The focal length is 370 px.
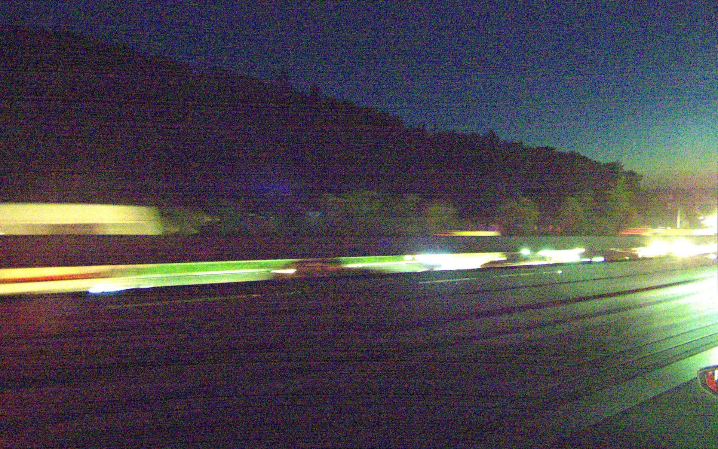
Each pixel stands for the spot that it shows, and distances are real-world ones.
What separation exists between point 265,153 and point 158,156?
21.4m

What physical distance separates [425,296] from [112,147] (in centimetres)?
8690

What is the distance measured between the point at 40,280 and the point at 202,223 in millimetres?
23949

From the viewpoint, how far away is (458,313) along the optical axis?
3220mm

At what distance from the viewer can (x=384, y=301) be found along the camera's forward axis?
2818 mm

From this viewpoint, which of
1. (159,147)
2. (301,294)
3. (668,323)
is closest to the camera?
(301,294)

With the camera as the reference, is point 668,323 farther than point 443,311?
Yes

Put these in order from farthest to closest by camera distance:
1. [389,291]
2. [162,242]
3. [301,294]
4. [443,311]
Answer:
[443,311], [389,291], [301,294], [162,242]

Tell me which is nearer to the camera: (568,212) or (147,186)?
(568,212)

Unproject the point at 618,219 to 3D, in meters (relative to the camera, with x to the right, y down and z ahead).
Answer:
(42.45, -1.20, 60.88)

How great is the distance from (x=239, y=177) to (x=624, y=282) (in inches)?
3157

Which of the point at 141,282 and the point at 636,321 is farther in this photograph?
the point at 636,321

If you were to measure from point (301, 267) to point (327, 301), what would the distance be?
0.98ft

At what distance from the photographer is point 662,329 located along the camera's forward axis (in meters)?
5.62

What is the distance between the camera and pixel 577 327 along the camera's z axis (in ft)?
13.6

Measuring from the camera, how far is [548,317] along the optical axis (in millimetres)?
4018

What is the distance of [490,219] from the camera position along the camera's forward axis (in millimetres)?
41728

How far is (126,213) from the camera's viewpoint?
12255mm

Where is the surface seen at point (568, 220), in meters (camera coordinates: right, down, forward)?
(25.99, -0.76, 46.26)

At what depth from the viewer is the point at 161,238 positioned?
6.99 feet

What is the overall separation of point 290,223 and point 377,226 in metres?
7.23

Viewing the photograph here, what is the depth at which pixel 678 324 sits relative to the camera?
19.1 ft

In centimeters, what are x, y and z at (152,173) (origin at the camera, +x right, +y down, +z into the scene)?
(-4165, -1020, 7325)
